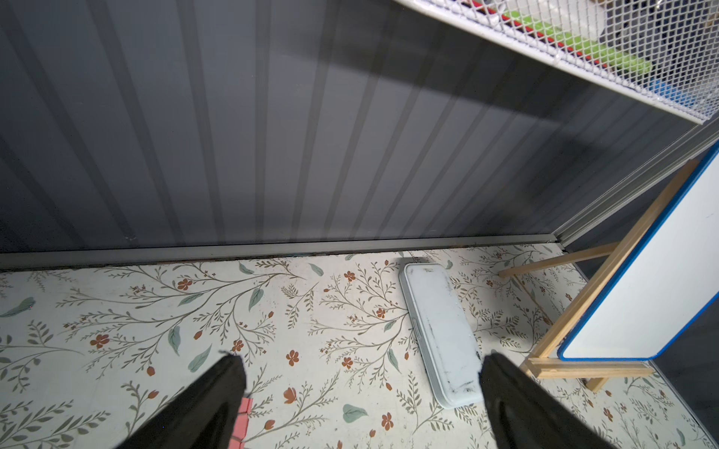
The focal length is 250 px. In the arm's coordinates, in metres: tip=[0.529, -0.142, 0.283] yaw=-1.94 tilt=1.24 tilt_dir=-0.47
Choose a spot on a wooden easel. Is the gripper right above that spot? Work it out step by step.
Wooden easel: pixel (540, 365)
Where the gripper would land: (297, 441)
Offset right in the image ≈ 0.304 m
Offset up in the image ≈ 0.074 m
Image right, in the arm's axes = (cos(yaw), sin(yaw)) = (cos(-1.94), sin(-1.94)) = (-0.361, -0.933)
Image up, in the arm's axes = (-sin(yaw), cos(yaw)) = (0.933, -0.361)
Move = offset right × image right + offset up × image up = 0.304 × (-0.361, -0.933) + 0.074 × (0.933, -0.361) = (-0.041, -0.310) m
Target = tip + move = (0.529, -0.142) + (-0.041, -0.310) = (0.488, -0.452) m
Length of the move = √((-0.041)² + (-0.310)²) = 0.313 m
Lined up (within 0.02 m)? 0.313 ≥ 0.02, so no
